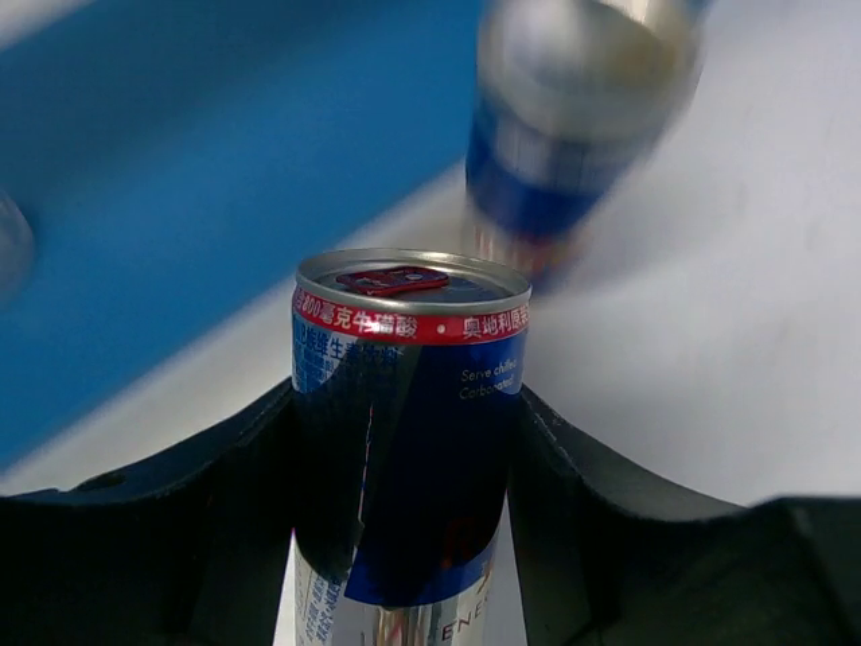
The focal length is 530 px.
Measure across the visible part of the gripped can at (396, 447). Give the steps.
Real size ≈ 4.6 cm
Opposite edges: (297, 447), (507, 447)
Size in pixels = 507 - 297 = 210 px
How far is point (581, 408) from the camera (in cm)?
22.9
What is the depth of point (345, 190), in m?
0.242
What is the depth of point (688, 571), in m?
0.048
